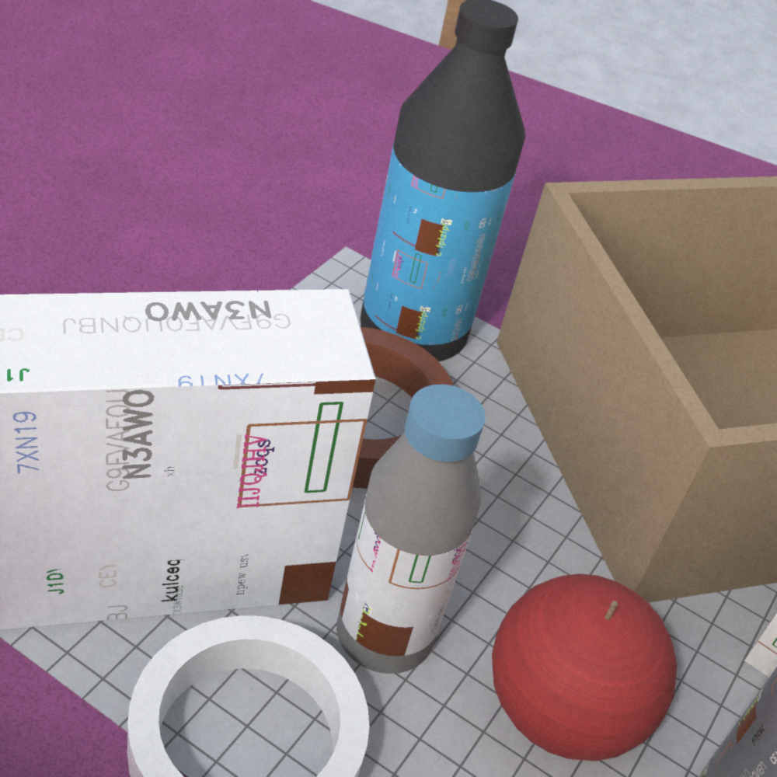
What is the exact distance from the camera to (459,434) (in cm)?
44.7

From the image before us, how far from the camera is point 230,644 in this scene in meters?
0.515

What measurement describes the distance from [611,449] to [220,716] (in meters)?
0.235

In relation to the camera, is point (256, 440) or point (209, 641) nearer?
point (256, 440)

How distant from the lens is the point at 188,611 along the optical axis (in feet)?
1.791

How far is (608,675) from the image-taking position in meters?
0.479

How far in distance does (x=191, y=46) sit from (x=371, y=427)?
428 millimetres

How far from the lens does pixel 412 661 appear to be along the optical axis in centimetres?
54.0

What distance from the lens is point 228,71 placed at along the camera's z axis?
2.981 feet

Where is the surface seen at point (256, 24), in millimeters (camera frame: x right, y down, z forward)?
(-110, -304, 970)

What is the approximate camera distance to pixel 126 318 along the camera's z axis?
18.18 inches

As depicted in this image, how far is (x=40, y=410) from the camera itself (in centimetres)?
43.4

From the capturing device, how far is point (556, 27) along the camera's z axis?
2.832m

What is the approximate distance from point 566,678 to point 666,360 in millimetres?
161

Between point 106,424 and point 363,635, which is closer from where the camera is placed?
point 106,424

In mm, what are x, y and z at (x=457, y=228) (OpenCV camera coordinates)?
(37, -87, 632)

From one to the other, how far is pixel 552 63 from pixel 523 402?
2.167 metres

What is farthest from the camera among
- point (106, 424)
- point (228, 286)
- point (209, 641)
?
point (228, 286)

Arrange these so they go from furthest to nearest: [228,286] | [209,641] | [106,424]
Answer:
[228,286], [209,641], [106,424]

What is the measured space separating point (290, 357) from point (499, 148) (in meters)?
0.206

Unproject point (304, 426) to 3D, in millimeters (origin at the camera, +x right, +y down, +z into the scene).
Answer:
(-34, 16, 472)

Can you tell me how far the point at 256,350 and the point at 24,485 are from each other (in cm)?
10.6
